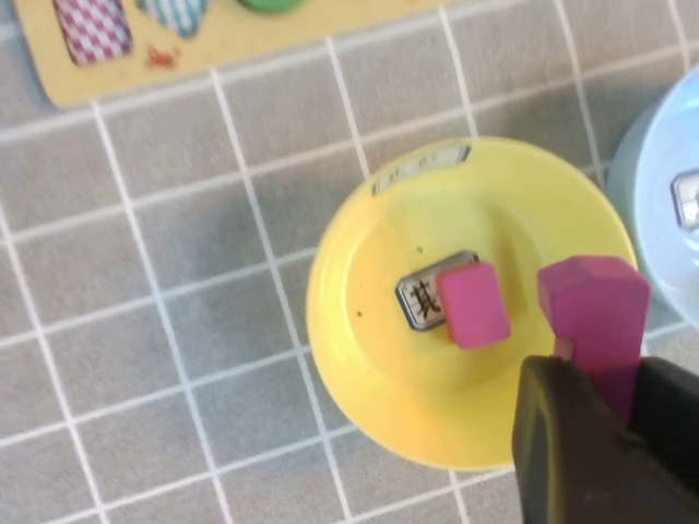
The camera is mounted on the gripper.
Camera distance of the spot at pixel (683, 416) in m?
About 0.091m
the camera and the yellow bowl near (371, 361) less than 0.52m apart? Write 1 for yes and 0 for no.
1
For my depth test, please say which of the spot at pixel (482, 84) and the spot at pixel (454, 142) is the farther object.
The spot at pixel (482, 84)
